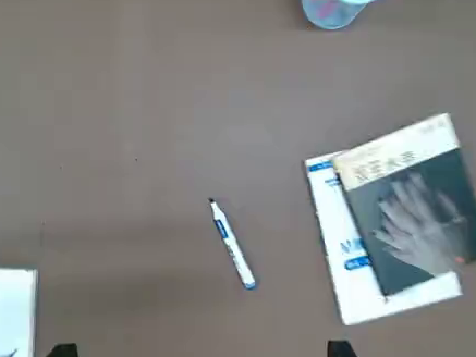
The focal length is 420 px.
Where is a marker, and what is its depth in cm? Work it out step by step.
Pixel: (220, 219)
Edge pixels: (210, 198), (252, 289)
Size in pixels = sqrt((252 - 210)^2 + (289 - 198)^2) = 100 px
True size: about 13.9 cm
Depth = focal length * true size / size in pixels = 420 * 13.9 / 100 = 58.4 cm
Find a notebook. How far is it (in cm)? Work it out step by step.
Pixel: (409, 192)
Edge pixels: (389, 134), (441, 274)
Size in pixels = sqrt((441 - 389)^2 + (274 - 134)^2) = 149 px
True size: about 20.8 cm
Depth = focal length * true size / size in pixels = 420 * 20.8 / 149 = 58.6 cm
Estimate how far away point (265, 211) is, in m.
0.59
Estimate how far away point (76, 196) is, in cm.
57.4
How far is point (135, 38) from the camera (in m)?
0.57
